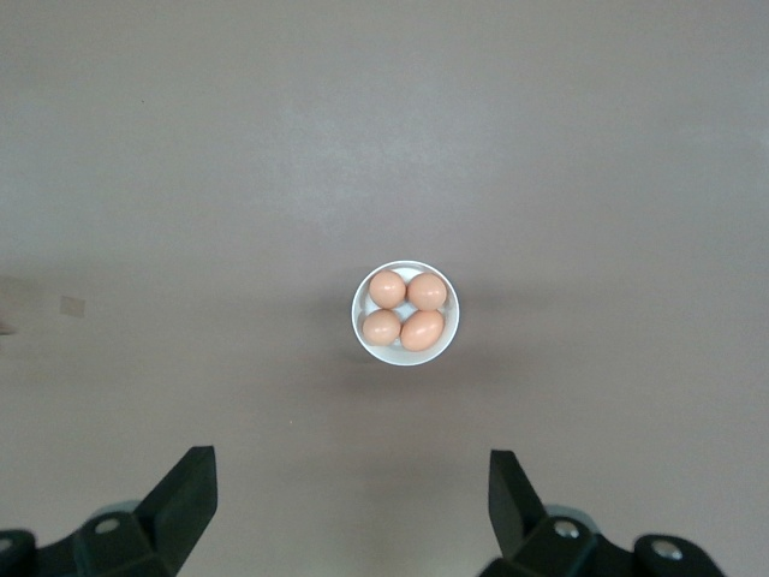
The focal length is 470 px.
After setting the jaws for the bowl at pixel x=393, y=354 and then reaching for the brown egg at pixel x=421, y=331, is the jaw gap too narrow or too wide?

too wide

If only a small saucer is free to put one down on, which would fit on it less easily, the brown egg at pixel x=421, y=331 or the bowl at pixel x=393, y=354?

the bowl

